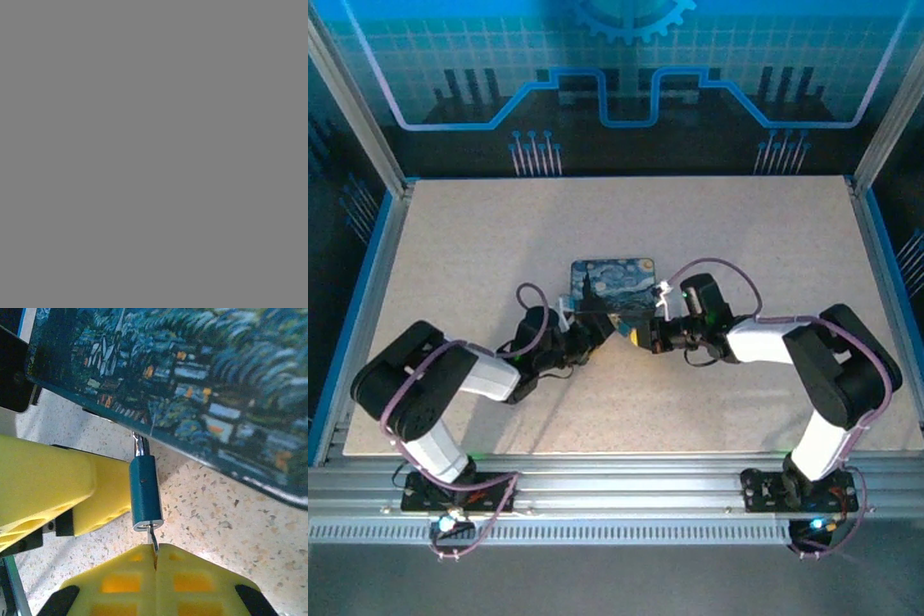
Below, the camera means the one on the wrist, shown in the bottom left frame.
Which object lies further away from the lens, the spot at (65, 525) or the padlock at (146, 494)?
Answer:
Farther: the spot at (65, 525)
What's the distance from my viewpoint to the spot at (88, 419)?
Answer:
I'd say 23.8 cm.
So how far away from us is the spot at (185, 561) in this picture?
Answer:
Around 7.6 cm.
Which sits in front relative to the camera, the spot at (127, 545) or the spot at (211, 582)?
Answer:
The spot at (211, 582), by the look of it.
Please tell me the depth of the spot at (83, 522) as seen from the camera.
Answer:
I'd say 15.8 cm.
